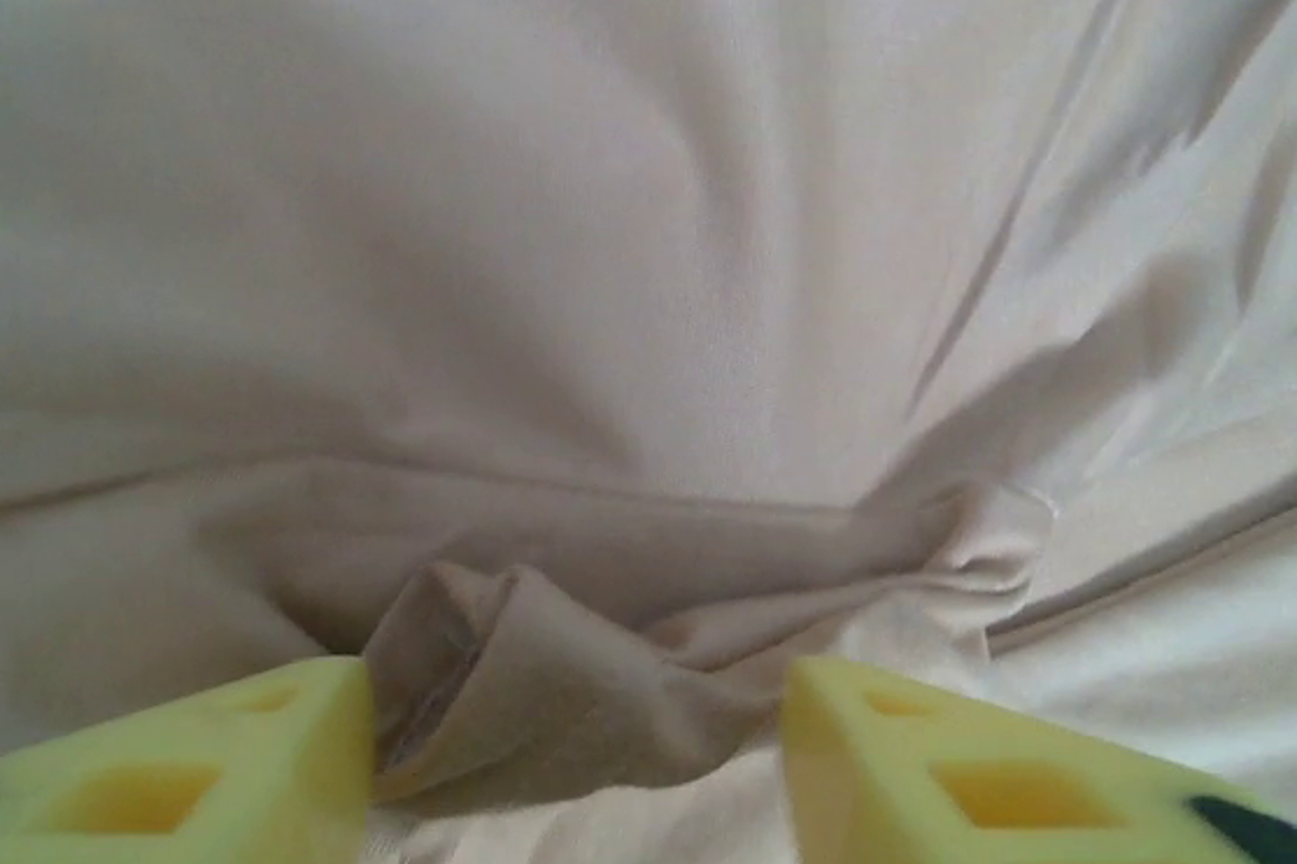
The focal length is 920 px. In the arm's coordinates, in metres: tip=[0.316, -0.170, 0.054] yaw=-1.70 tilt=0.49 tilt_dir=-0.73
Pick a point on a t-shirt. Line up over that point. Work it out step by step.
T-shirt: pixel (506, 224)
Going straight down, the gripper lands at: (524, 635)
Offset right in the image ≈ 0.000 m
Offset up in the image ≈ 0.052 m
Image right, in the arm's axes = (cos(yaw), sin(yaw)) = (cos(-1.70), sin(-1.70)) = (-0.129, -0.992)
Image up, in the arm's axes = (-sin(yaw), cos(yaw)) = (0.992, -0.129)
Move = offset right · image right + offset up · image up = 0.000 · (-0.129, -0.992) + 0.052 · (0.992, -0.129) = (0.052, -0.007) m
Goal = tip + move = (0.316, -0.170) + (0.052, -0.007) = (0.368, -0.177) m
Length of the move = √(0.052² + (-0.007)²) = 0.052 m
Lined up already (within 0.02 m)? 0.052 ≥ 0.02, so no
